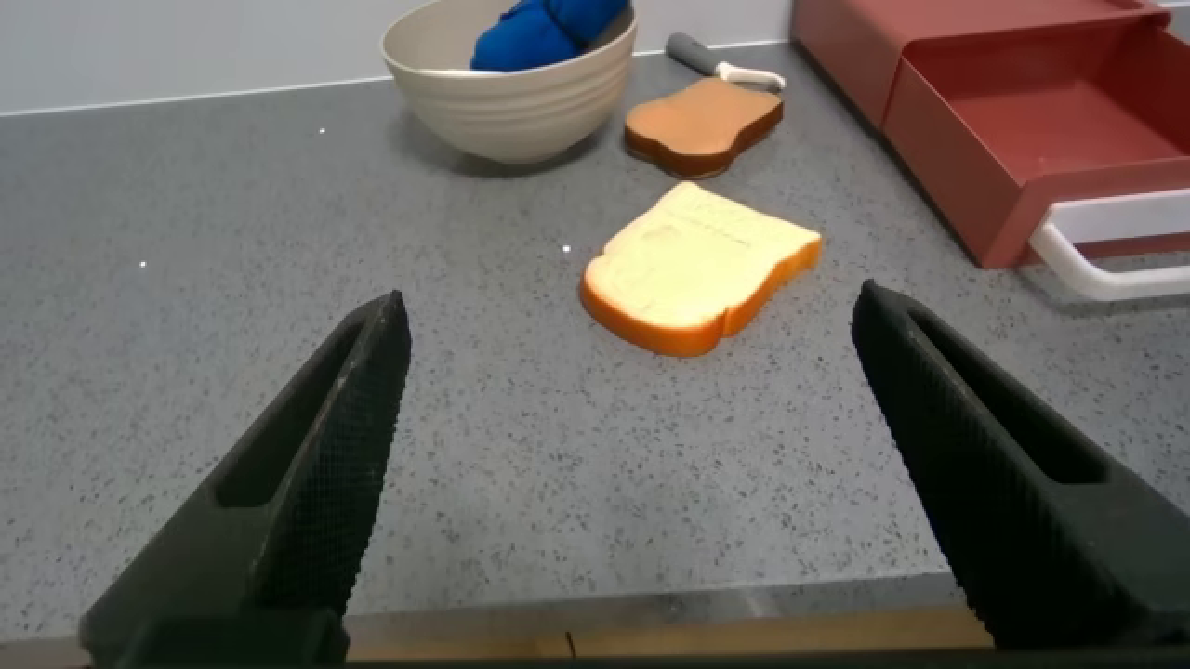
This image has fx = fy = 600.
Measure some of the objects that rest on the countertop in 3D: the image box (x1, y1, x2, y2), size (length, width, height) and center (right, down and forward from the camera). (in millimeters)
1. white bread slice: [580, 182, 822, 357], [130, 101, 22], [59, -37, 374] mm

